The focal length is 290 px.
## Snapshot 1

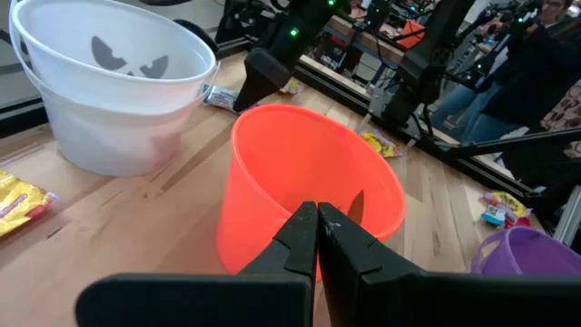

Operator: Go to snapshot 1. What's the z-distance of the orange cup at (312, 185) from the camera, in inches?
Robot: approximately 12.2 inches
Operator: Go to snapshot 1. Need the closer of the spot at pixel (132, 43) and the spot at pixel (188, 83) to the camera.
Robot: the spot at pixel (188, 83)
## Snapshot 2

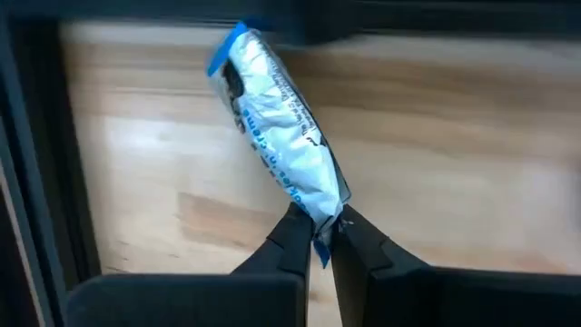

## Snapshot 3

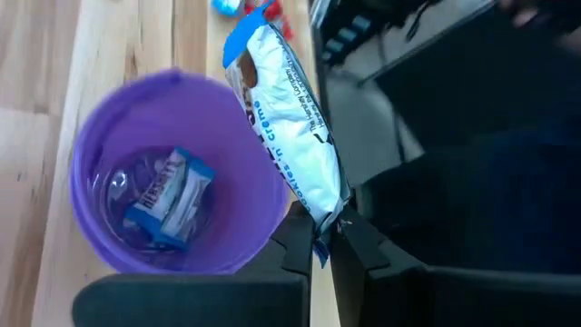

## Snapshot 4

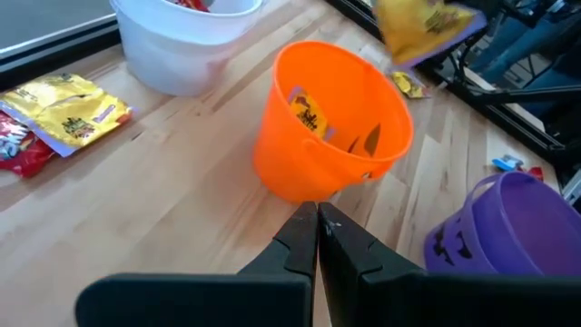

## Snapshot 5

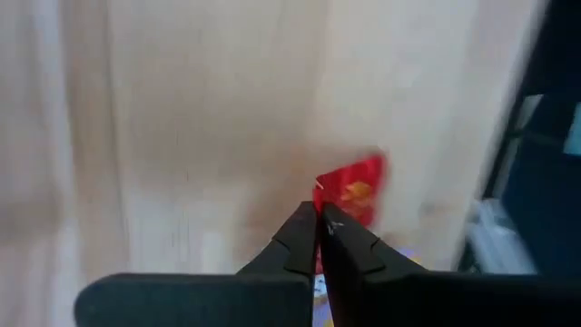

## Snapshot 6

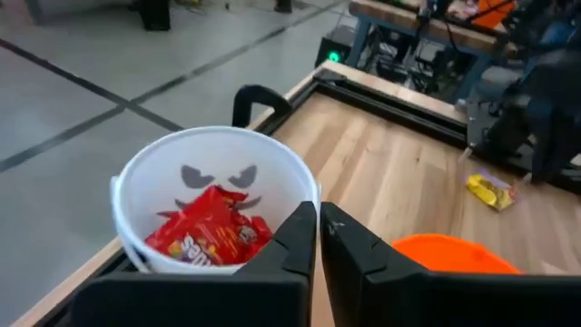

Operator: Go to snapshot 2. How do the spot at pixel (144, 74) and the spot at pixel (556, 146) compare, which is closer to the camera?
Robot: the spot at pixel (556, 146)
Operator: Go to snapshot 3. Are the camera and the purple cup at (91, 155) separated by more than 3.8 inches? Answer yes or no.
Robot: yes
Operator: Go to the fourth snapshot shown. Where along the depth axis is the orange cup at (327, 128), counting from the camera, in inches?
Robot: approximately 14.2 inches
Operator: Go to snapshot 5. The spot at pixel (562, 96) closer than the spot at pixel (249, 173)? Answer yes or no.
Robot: no
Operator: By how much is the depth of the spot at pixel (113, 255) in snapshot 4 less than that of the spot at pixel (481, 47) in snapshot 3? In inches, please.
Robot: 49.0 inches
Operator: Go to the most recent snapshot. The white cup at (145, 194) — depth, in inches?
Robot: approximately 9.0 inches
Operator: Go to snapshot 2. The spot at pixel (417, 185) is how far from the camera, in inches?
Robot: approximately 4.3 inches
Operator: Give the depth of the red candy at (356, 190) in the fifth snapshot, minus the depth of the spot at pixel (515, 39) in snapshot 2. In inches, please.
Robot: 2.4 inches
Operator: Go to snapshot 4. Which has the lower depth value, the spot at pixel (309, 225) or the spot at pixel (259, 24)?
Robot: the spot at pixel (309, 225)
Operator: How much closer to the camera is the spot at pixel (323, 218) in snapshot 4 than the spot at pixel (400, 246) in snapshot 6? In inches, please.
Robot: 4.8 inches
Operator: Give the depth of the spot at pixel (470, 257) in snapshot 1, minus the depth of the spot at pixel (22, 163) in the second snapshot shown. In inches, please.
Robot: 11.5 inches
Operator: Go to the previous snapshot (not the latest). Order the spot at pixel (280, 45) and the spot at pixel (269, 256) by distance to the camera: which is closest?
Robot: the spot at pixel (269, 256)
